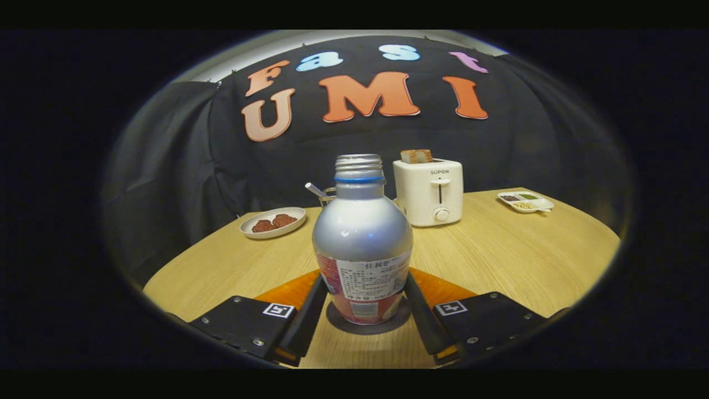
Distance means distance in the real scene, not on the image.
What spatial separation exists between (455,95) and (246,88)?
1127 mm

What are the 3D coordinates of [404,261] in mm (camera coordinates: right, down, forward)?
(28, 39, 106)

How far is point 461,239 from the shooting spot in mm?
319

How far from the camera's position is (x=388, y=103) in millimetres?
636

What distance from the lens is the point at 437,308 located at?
71 mm

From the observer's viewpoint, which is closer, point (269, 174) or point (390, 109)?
point (390, 109)

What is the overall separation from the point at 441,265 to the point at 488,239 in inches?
5.23

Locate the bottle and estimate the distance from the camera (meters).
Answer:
(362, 244), 0.093 meters

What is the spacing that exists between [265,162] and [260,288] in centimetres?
81.7

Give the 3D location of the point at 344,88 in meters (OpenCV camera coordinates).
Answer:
(-0.063, -0.597, 0.637)

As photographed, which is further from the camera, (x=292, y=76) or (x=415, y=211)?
(x=292, y=76)

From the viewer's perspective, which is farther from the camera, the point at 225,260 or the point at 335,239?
the point at 225,260

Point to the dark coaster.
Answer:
(338,321)

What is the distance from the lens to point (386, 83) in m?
0.595

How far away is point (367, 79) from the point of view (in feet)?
1.969

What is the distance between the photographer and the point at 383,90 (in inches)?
24.06

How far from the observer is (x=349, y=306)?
0.118 metres

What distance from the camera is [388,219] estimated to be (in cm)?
10.0

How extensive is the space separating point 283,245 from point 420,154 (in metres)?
0.449
